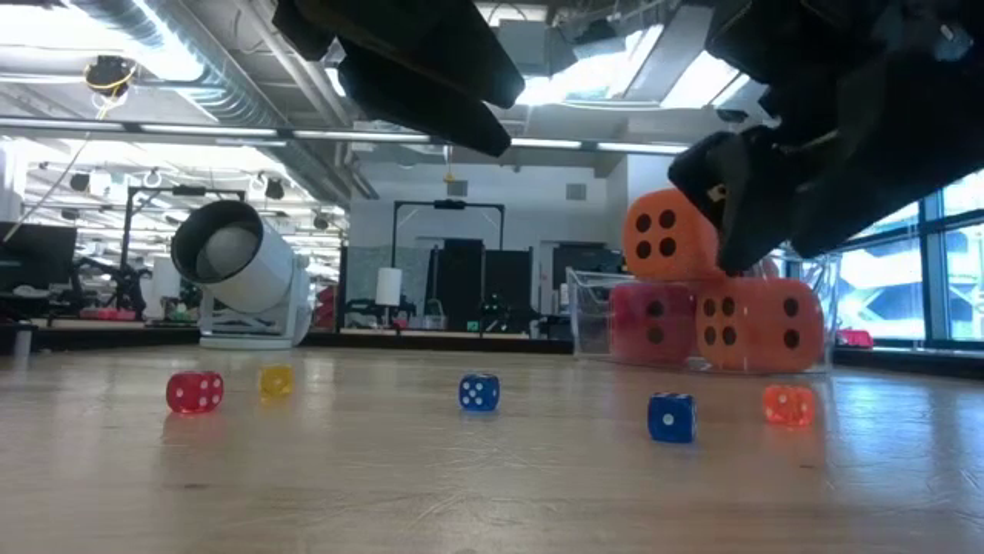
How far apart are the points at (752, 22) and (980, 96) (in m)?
0.090
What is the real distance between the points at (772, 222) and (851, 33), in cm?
8.5
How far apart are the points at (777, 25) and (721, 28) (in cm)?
2.3
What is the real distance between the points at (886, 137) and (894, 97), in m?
0.015
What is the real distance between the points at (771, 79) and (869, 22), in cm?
4.5
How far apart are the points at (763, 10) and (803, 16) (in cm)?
1.6
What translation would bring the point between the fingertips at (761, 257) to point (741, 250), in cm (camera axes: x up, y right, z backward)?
0.4, 0.2, -2.1
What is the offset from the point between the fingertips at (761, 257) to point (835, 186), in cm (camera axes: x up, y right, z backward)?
2.6, 1.7, 2.1
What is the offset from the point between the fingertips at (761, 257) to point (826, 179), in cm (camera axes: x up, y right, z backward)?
3.0, 1.7, 1.5
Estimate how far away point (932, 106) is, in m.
0.185
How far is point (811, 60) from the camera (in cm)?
23.7
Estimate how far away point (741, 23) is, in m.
0.231
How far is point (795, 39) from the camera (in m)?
0.229
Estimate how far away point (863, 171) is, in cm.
18.9
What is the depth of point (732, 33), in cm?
23.7
